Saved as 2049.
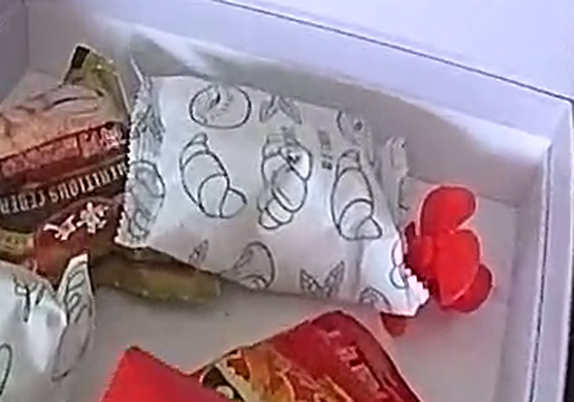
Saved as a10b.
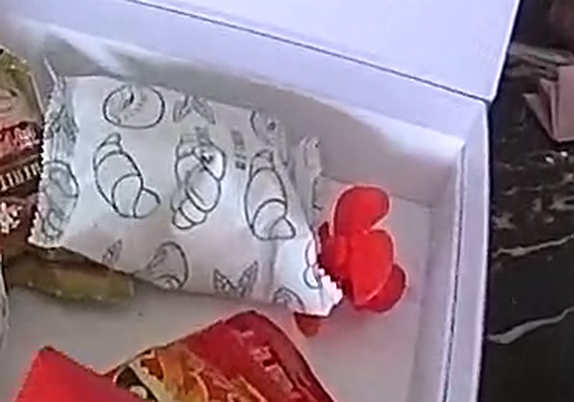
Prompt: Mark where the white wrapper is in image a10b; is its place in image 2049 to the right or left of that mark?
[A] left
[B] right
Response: B

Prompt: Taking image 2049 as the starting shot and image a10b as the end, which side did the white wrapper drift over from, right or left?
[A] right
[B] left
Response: A

